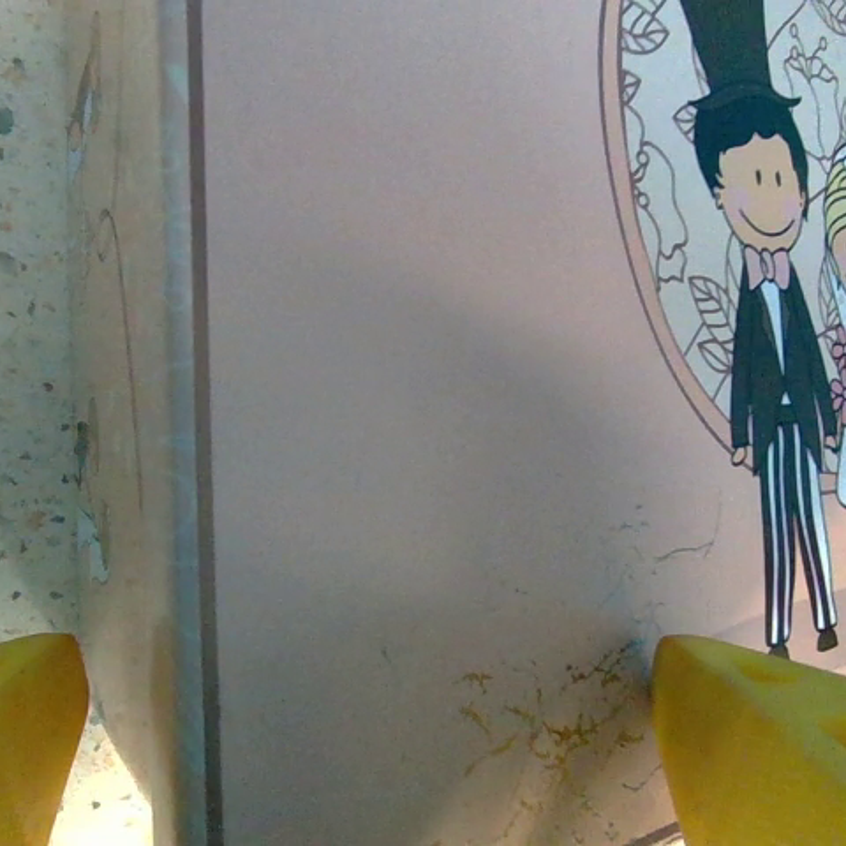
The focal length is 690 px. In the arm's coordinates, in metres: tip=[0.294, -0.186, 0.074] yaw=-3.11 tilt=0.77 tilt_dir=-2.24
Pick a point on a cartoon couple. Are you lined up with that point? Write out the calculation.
Cartoon couple: pixel (788, 409)
Going straight down, the gripper lands at: (361, 674)
Error right in the picture ≈ 0.068 m
Error up in the picture ≈ 0.039 m
Picture right, in the arm's axes = (cos(yaw), sin(yaw)) = (cos(-3.11), sin(-3.11)) = (-1.000, -0.032)
Picture up, in the arm's axes = (-sin(yaw), cos(yaw)) = (0.032, -1.000)
Move = error right · picture right + error up · picture up = 0.068 · (-1.000, -0.032) + 0.039 · (0.032, -1.000) = (-0.067, -0.041) m
Goal = tip + move = (0.294, -0.186) + (-0.067, -0.041) = (0.227, -0.227) m
Length of the move = √((-0.067)² + (-0.041)²) = 0.079 m
Lined up (within 0.02 m)? 0.079 ≥ 0.02, so no
